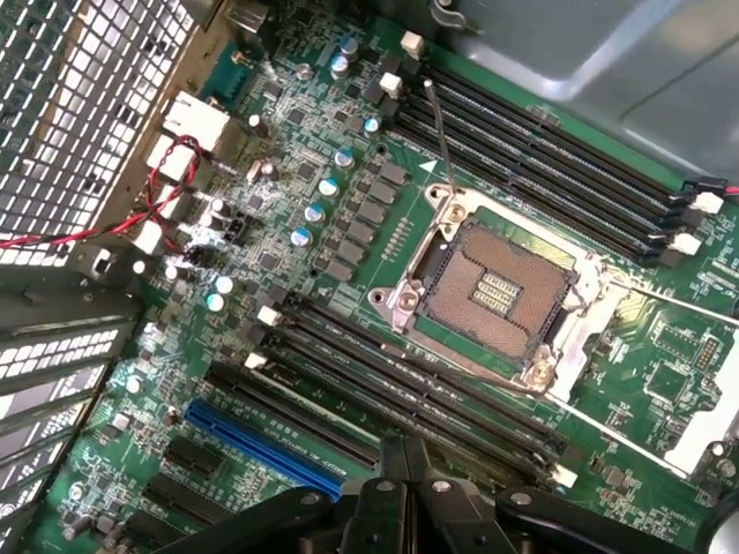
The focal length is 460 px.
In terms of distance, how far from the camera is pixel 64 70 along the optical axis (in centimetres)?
13.4

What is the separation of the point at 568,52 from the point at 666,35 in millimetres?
41

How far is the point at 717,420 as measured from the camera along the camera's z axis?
163mm

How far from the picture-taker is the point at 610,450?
214 mm

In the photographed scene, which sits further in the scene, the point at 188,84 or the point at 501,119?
the point at 501,119

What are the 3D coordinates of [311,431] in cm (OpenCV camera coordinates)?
(-2.6, 6.8, 20.7)

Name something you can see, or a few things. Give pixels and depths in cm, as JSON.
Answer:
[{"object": "open CPU socket", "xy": [498, 289], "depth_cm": 21.5}]

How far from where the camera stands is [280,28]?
214 mm

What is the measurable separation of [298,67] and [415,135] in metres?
0.07

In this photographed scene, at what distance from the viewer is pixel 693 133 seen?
185 mm

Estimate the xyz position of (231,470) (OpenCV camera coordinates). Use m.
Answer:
(-0.066, 0.091, 0.217)

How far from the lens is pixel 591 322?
204 millimetres

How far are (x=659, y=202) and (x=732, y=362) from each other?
80 millimetres

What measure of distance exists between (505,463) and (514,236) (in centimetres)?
10.7

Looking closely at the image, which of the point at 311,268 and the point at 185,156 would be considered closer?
the point at 185,156

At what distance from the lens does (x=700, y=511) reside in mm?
212

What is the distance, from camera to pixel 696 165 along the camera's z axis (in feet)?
0.67
